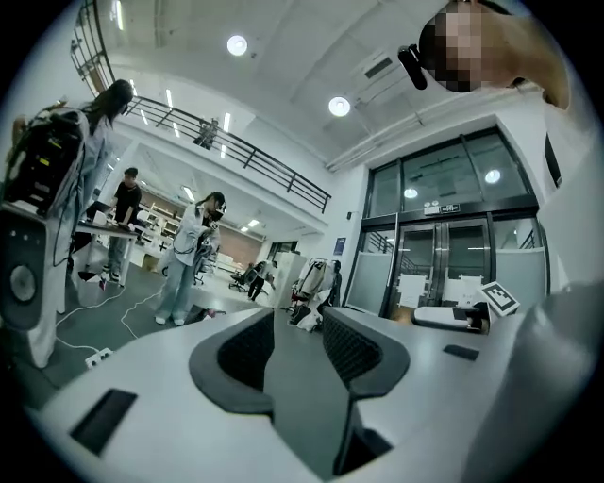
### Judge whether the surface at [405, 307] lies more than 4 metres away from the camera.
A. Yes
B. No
B.

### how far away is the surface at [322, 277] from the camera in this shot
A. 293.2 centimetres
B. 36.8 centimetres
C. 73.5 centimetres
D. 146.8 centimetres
A.

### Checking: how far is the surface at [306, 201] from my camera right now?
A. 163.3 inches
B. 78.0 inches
A.

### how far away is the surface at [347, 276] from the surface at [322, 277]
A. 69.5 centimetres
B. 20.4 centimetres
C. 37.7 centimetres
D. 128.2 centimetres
A.

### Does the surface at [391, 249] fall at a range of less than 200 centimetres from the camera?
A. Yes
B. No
B.

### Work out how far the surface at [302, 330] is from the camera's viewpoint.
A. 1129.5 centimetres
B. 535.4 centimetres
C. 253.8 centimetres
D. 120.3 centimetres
C.

